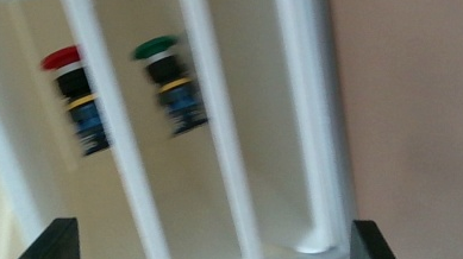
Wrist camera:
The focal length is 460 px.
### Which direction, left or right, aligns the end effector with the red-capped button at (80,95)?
left

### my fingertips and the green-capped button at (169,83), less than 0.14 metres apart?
no

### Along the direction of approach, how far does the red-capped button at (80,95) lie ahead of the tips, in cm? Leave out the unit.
16

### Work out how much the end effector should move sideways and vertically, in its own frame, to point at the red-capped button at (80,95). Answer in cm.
left by 10, up by 3

